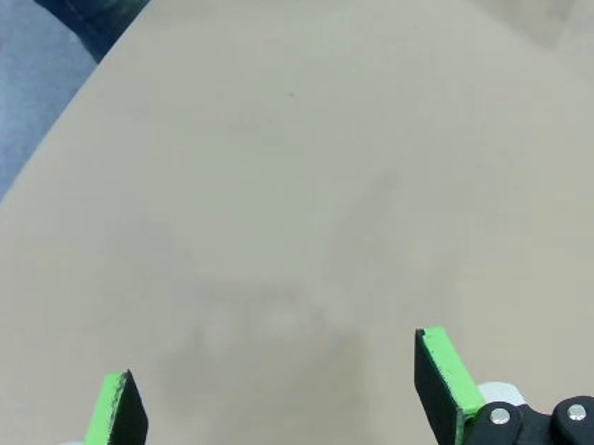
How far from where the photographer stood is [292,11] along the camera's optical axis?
0.482 metres

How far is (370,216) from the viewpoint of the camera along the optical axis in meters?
0.442

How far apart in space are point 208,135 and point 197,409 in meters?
0.242

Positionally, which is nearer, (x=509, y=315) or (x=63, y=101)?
(x=509, y=315)

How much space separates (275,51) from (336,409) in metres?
0.333

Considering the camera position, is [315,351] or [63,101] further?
[63,101]

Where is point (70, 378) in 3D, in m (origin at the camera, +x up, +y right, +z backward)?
(-0.139, -0.197, -0.402)

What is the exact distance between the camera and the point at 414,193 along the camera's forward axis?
448 mm

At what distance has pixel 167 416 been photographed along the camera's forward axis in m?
0.401

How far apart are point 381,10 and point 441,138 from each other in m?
0.149

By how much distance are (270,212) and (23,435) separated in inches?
12.11

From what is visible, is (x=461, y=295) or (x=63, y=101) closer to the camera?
(x=461, y=295)

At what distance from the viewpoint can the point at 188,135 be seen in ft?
1.476

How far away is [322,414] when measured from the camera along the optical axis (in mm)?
408

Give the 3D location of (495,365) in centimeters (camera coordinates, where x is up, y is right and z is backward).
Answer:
(-12.7, 17.9, -42.1)

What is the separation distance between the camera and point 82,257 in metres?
0.423

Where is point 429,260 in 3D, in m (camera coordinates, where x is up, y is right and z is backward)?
(-0.033, 0.117, -0.437)

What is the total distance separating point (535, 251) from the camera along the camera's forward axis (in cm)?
44.3

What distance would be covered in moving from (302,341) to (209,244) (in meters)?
0.115

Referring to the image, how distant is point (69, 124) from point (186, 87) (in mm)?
119

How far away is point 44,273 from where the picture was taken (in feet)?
1.374
